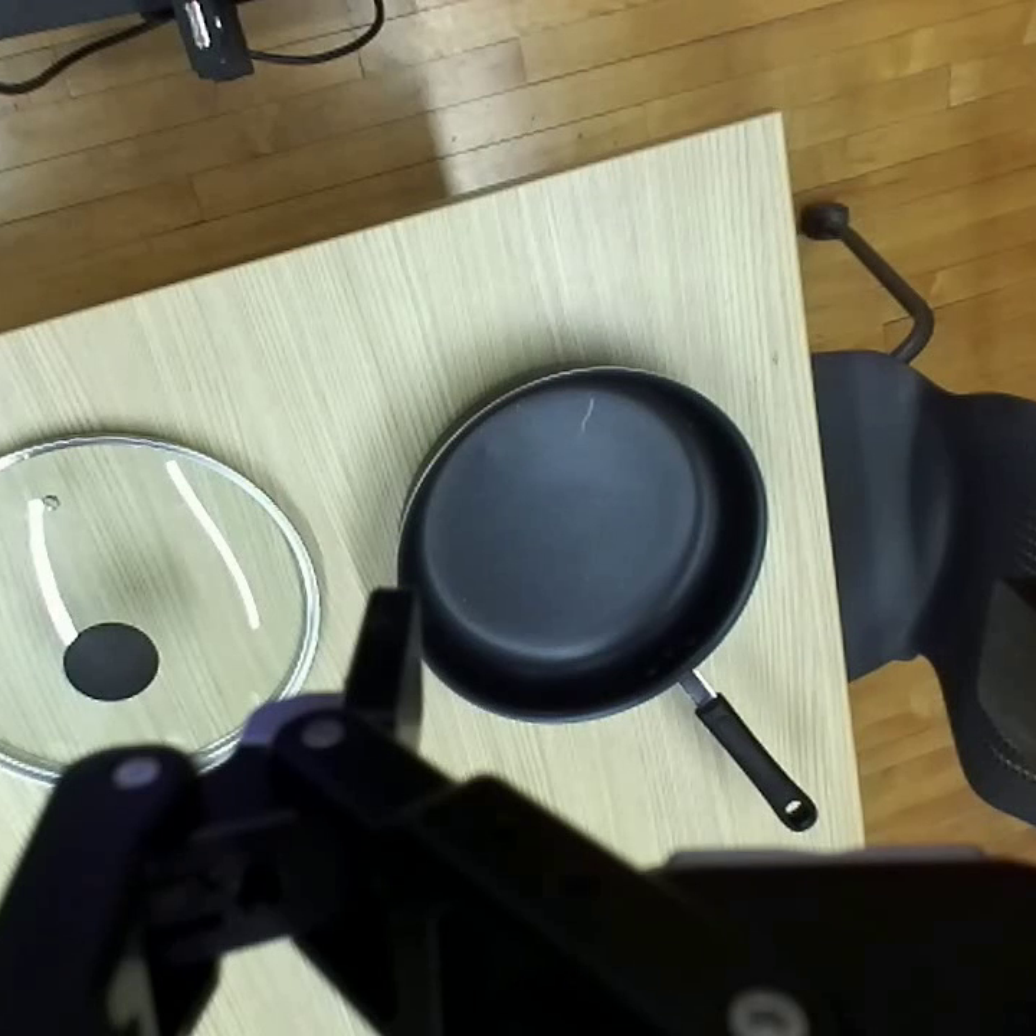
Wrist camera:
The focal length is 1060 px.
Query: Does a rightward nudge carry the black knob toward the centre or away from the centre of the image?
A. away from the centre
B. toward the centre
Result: B. toward the centre
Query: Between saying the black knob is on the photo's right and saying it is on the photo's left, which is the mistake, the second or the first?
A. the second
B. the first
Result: B. the first
